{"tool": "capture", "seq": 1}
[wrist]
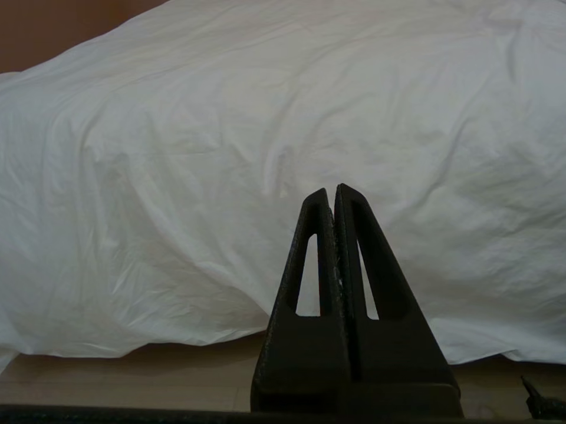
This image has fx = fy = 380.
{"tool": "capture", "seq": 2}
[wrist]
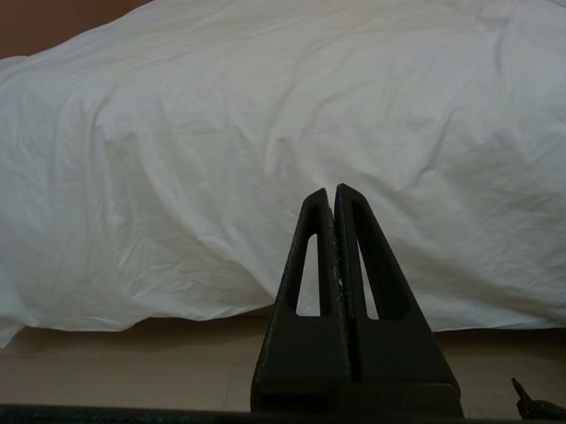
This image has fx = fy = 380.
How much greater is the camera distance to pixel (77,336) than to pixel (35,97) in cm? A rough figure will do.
by 32 centimeters
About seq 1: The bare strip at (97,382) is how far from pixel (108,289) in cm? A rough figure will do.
My estimate is 40 centimeters.
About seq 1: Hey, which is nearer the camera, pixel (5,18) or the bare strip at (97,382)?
The bare strip at (97,382) is nearer the lens.
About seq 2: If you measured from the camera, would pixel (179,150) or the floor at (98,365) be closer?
Pixel (179,150) is the nearer one.
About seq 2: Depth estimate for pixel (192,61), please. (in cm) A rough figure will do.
The camera is 65 centimeters from pixel (192,61).
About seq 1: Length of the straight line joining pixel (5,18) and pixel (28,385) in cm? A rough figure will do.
Estimated: 161 centimeters.
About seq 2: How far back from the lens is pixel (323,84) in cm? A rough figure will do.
About 58 centimeters.
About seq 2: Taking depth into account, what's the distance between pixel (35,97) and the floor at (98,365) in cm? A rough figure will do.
It comes to 61 centimeters.
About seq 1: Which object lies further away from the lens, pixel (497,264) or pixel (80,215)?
That would be pixel (80,215).
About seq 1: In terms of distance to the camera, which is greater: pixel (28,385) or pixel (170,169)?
Pixel (28,385), I'd say.
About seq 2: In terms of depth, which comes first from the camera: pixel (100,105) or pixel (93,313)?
Closer: pixel (100,105)
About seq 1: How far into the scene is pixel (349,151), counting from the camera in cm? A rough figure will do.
About 51 centimeters.
